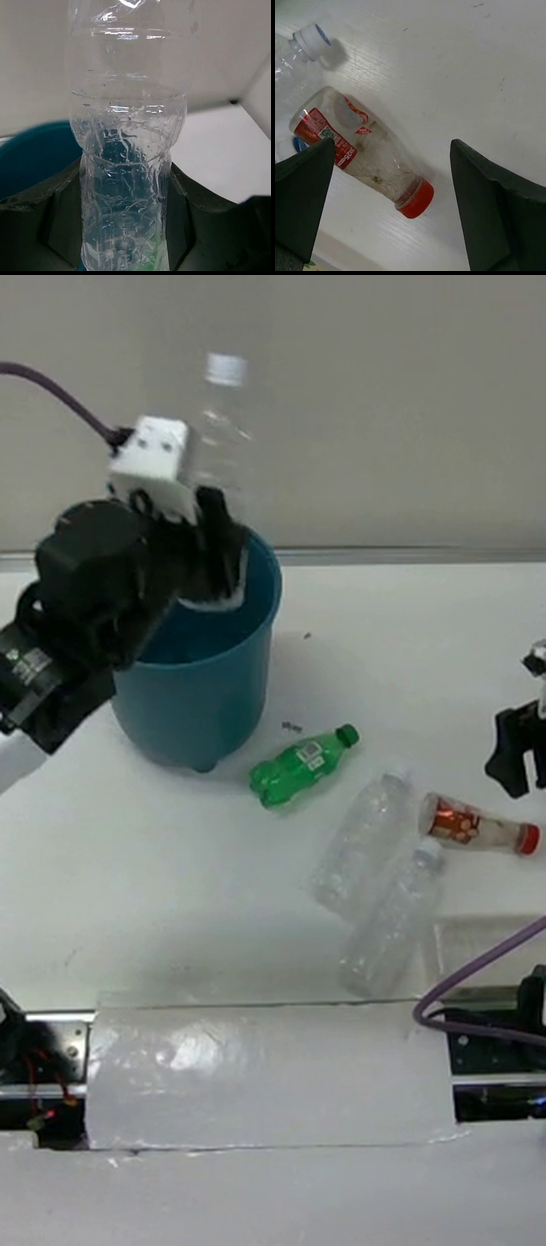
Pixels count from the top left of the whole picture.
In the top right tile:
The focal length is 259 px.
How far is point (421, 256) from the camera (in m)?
0.277
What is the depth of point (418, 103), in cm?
27.6
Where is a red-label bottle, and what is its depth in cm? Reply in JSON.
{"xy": [350, 142], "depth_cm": 23.2}
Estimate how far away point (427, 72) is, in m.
0.275
